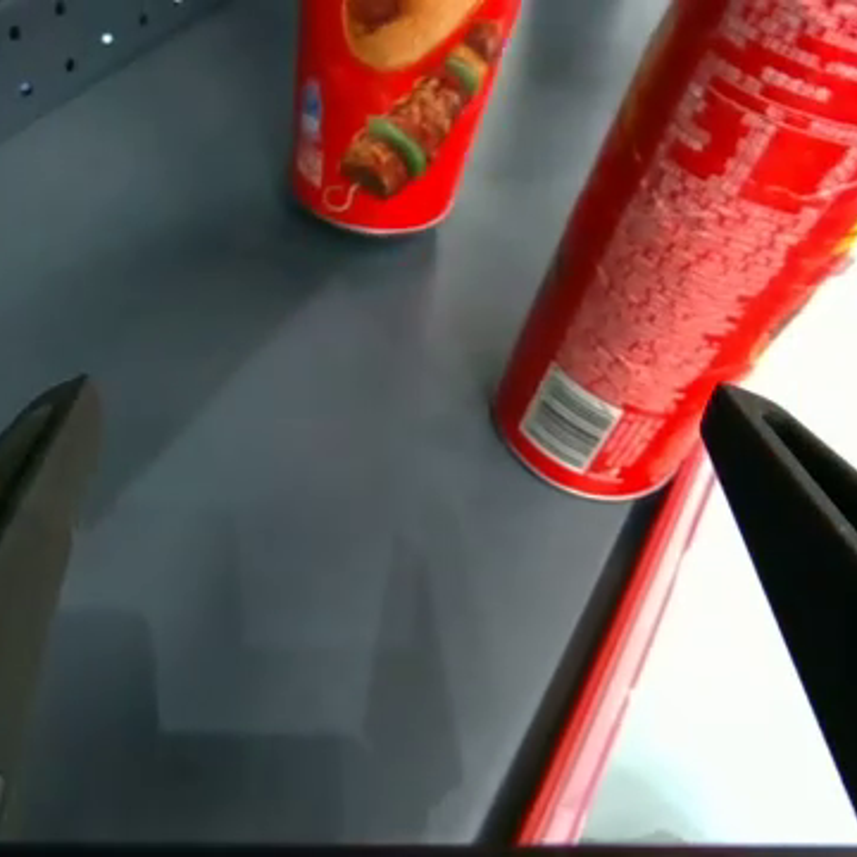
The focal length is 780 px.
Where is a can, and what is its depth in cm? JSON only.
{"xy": [796, 94], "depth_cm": 15.0}
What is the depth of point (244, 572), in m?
0.229
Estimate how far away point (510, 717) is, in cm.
21.0
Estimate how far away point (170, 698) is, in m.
0.207
